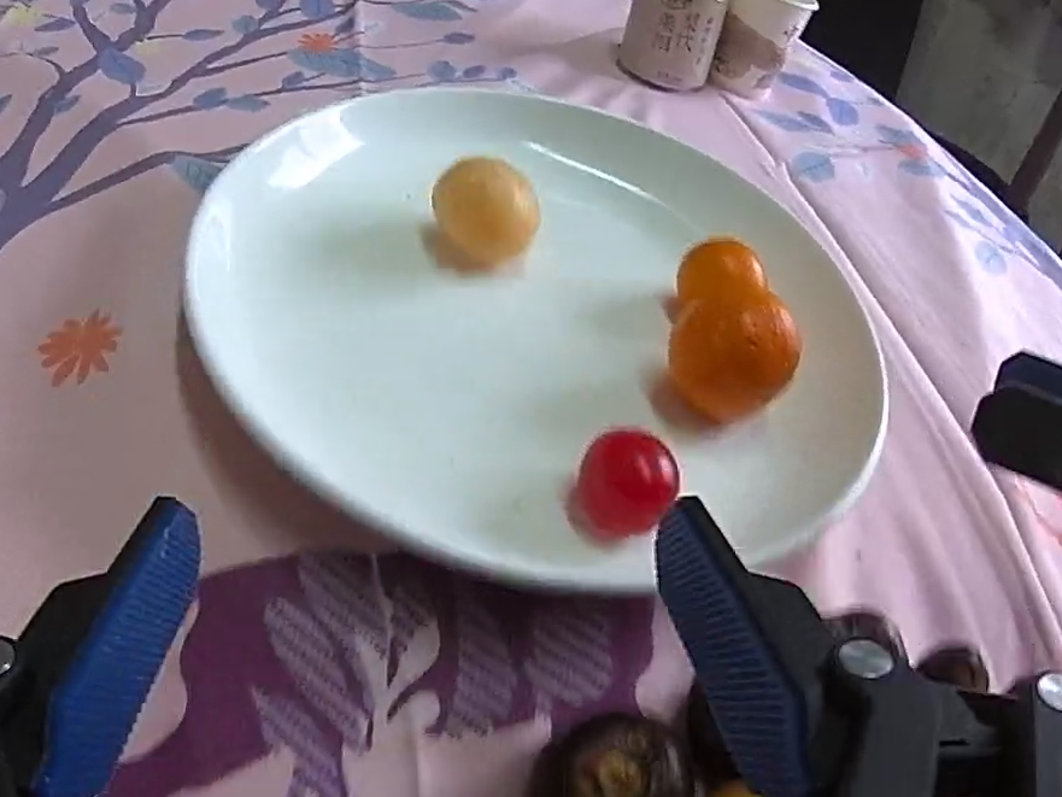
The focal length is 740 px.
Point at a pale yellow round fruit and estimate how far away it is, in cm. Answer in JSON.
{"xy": [486, 212], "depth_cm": 27.5}
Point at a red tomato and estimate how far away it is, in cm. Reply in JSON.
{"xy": [627, 480], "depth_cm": 19.5}
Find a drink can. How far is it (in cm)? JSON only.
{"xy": [673, 19], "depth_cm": 44.1}
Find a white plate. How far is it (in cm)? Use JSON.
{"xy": [317, 371], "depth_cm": 23.7}
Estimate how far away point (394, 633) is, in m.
0.184
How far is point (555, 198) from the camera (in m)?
0.334
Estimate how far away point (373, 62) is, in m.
0.437
